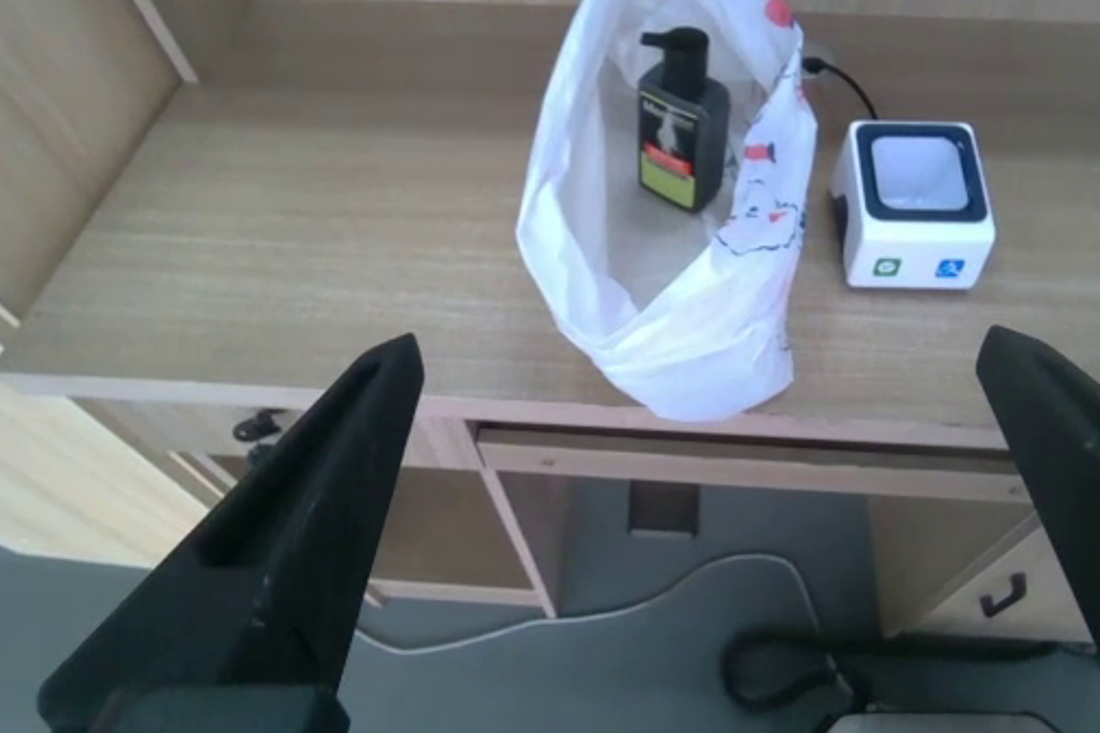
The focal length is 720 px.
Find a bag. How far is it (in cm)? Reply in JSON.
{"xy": [657, 320], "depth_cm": 39.1}
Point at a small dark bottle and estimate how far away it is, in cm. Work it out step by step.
Location: (685, 101)
Opposite edges: (684, 29), (684, 207)
Size in pixels = 207 - 29 = 178 px
Actual size ≈ 13.1 cm
Depth = focal length × actual size / size in pixels = 720 × 13.1 / 178 = 53.0 cm
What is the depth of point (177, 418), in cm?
56.2
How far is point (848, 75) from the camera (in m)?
0.67
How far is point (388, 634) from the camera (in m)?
1.10
